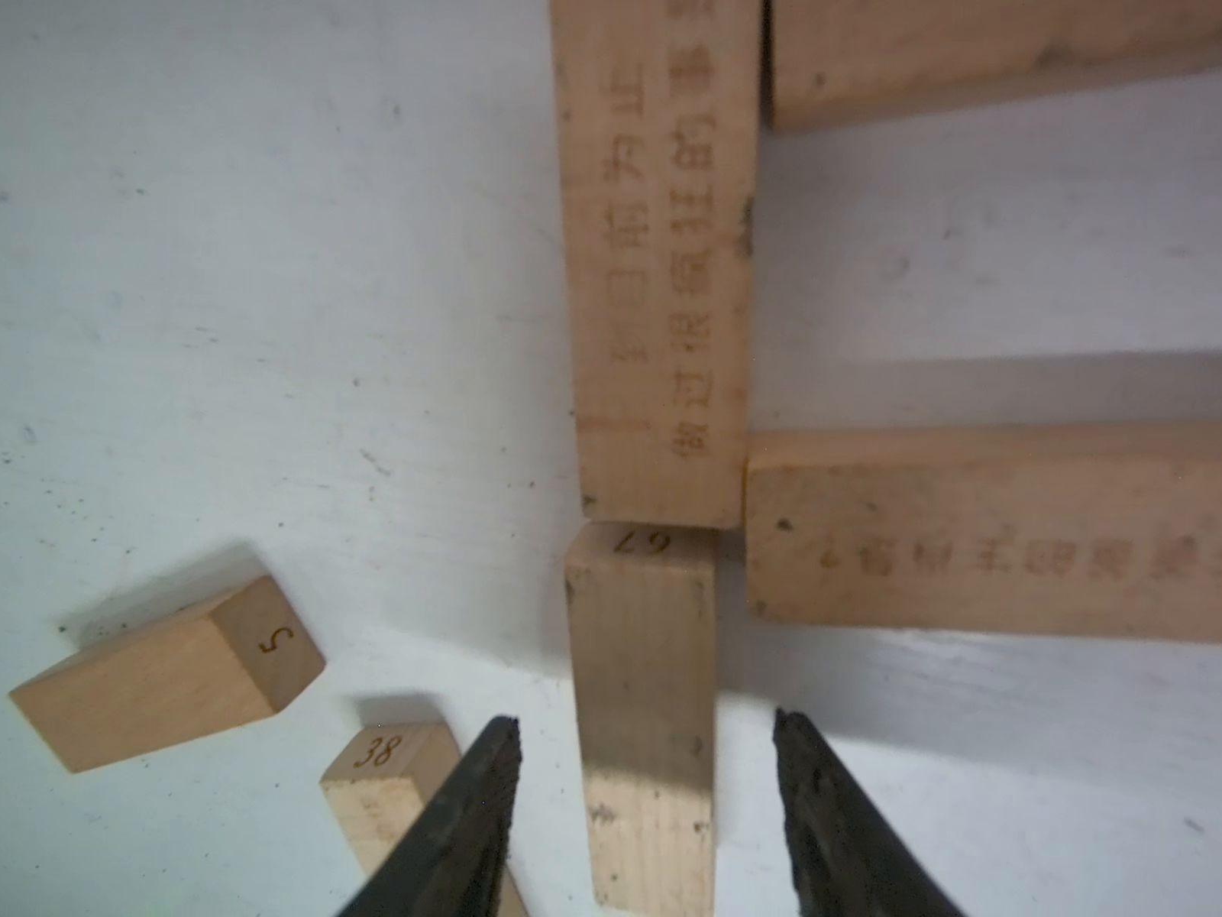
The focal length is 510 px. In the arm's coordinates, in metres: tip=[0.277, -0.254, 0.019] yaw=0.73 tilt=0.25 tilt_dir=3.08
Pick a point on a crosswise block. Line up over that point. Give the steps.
Crosswise block: at (212, 666)
Spot straight below the gripper: (653, 742)
Error right in the picture ~ -0.091 m
Error up in the picture ~ 0.006 m
Picture right, in the arm's axes = (cos(yaw), sin(yaw)) = (cos(0.73), sin(0.73)) = (0.745, 0.667)
Picture up, in the arm's axes = (-sin(yaw), cos(yaw)) = (-0.667, 0.745)
Move = error right * picture right + error up * picture up = -0.091 * (0.745, 0.667) + 0.006 * (-0.667, 0.745) = (-0.072, -0.056) m
New position = tip + move = (0.277, -0.254) + (-0.072, -0.056) = (0.205, -0.310) m
Distance to move = sqrt((-0.072)**2 + (-0.056)**2) = 0.091 m
Already lined up (within 0.02 m)? 0.091 >= 0.02, so no
